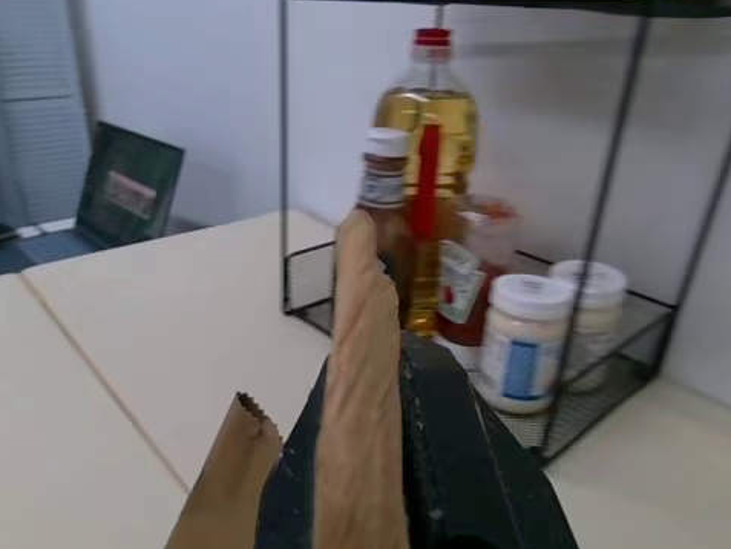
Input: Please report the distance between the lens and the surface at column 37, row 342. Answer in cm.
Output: ~53.4 cm.
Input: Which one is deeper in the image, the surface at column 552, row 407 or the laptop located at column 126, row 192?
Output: The laptop located at column 126, row 192.
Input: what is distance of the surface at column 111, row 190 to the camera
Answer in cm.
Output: ~115.6 cm.
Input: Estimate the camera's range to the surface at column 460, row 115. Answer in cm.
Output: ~49.7 cm.
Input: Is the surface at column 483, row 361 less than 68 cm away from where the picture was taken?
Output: Yes.
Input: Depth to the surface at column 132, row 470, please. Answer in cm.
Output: ~39.3 cm.
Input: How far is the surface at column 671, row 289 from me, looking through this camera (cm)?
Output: ~51.9 cm.
